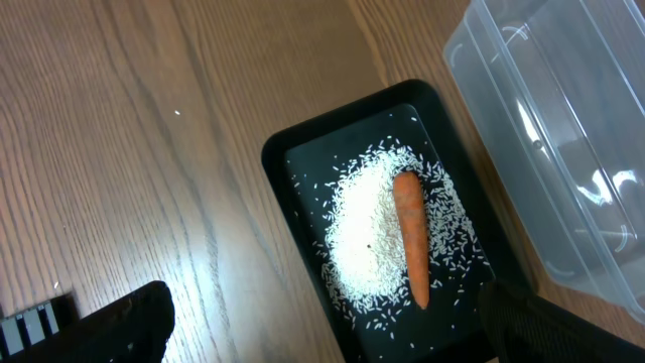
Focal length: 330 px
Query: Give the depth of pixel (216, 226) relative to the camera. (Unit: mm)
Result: Around 340 millimeters
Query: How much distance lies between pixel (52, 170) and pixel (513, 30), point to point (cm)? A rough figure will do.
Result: Around 54 centimeters
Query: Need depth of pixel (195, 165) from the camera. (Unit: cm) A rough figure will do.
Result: Around 35 centimeters
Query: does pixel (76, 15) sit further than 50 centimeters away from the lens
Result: No
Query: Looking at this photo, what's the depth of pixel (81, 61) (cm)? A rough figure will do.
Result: Around 36 centimeters
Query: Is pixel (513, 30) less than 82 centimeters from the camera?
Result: Yes
